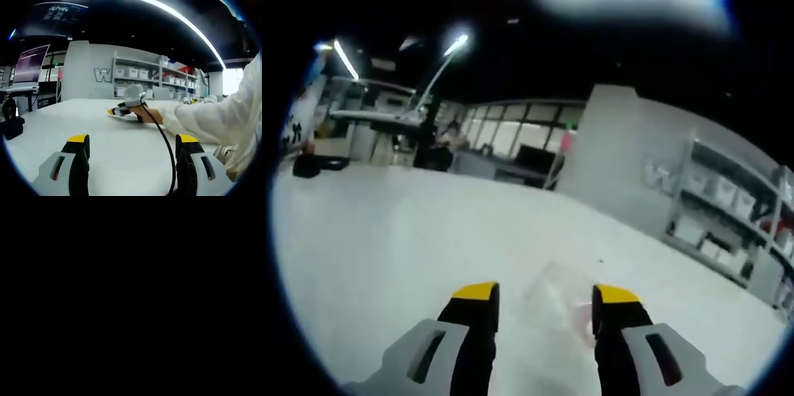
Tell me the distance between the point at (150, 128) and the table near (61, 123). Use feet.
Answer:
1 ft.
Compute the depth of the point at (150, 128) in camera coordinates. Use feet.
Answer:
1 ft.
How far back from the lens is the point at (69, 63), in feet?
Answer:
7 ft.
When you look at this photo, can you tell me which of the two, the table near (61, 123) or the point at (71, 54), is positioned farther away from the camera that took it?
Answer:
The point at (71, 54).
From this vantage point, how far off is the point at (85, 88), in feet?
Answer:
8 ft.
Determine whether the point at (129, 149) or the point at (68, 71) is closer to the camera.
Answer:
The point at (129, 149).
How far from the camera would you say the point at (178, 62) is, in feet?
Answer:
13 ft.
